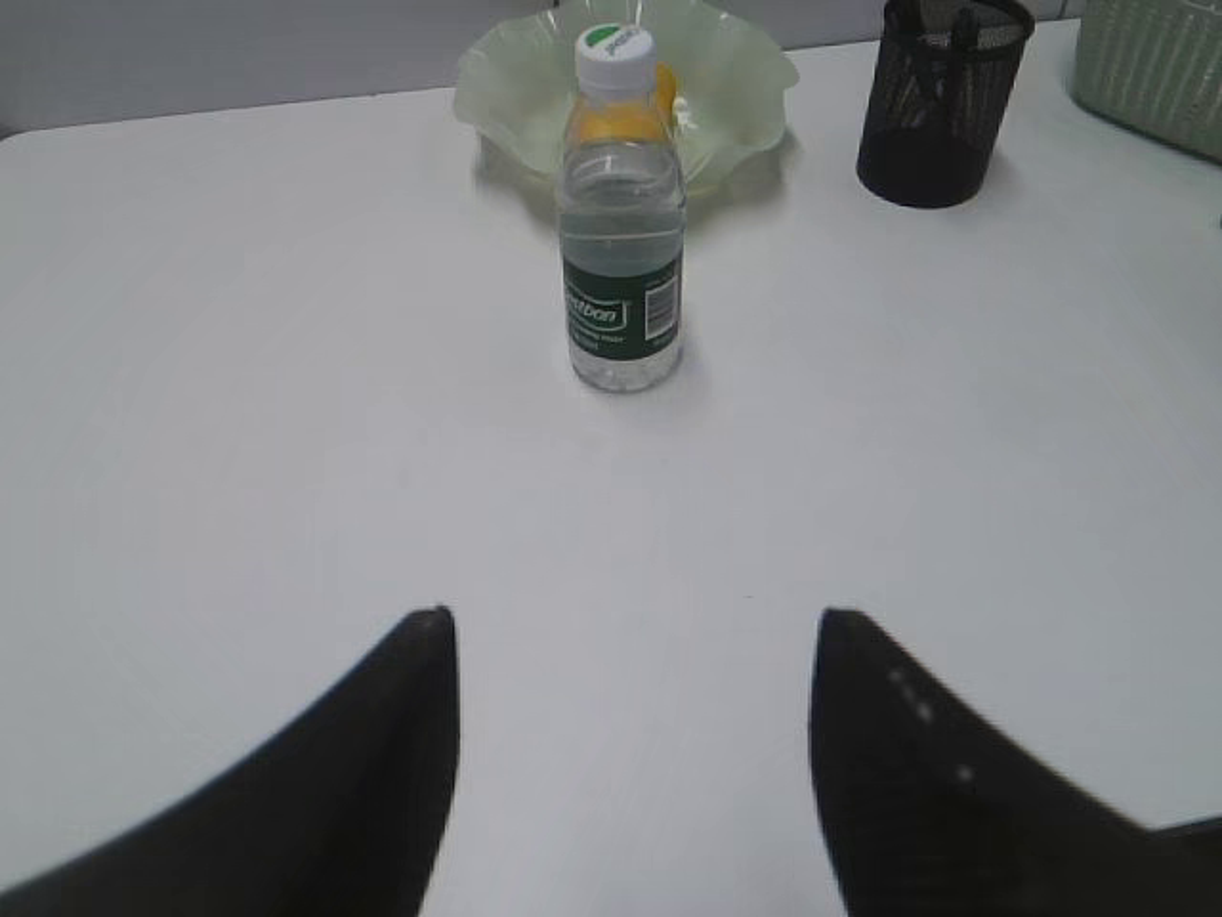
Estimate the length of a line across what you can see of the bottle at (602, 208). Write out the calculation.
Physical span ≈ 5.5 cm
Edge pixels: (558, 208), (684, 208)
Span in pixels = 684 - 558 = 126 px
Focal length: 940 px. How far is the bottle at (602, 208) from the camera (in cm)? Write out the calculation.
Distance from the camera = focal length × physical span / span in pixels = 940 × 5.5 / 126 = 41.0 cm
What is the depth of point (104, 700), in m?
0.372
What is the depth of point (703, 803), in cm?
34.2
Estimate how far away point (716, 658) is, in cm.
38.0
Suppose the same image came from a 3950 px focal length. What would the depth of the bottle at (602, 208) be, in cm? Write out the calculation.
Distance from the camera = focal length × physical span / span in pixels = 3950 × 5.5 / 126 = 172.4 cm
